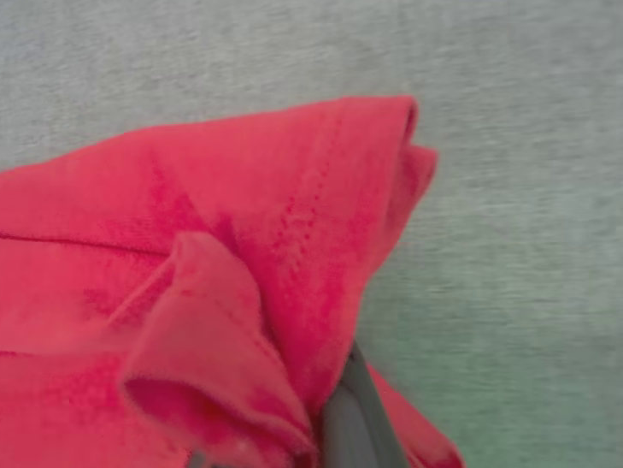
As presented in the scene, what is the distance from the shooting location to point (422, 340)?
0.120 metres

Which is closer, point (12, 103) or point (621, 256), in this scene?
point (621, 256)

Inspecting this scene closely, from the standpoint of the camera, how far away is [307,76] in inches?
5.34

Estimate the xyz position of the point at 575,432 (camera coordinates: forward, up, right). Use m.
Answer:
(0.111, -0.050, 0.067)

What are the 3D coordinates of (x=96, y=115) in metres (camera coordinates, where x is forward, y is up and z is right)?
(0.149, 0.044, -0.079)

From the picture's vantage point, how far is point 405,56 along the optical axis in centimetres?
13.1

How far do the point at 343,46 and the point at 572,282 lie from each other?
9.6cm

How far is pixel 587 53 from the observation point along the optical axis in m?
0.121

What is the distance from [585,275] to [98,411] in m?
0.151

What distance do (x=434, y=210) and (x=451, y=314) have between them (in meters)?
0.029

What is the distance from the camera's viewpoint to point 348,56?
134mm

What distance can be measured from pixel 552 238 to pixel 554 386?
0.126 ft

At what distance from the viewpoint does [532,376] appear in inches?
4.50

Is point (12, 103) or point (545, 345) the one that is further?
point (12, 103)

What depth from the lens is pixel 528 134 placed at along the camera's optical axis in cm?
12.1

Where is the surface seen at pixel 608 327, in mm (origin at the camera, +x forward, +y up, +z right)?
(112, -24, 76)

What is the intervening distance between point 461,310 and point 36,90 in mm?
173

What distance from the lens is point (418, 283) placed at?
0.400ft

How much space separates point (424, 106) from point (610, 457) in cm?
10.4

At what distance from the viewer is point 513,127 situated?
0.400 ft
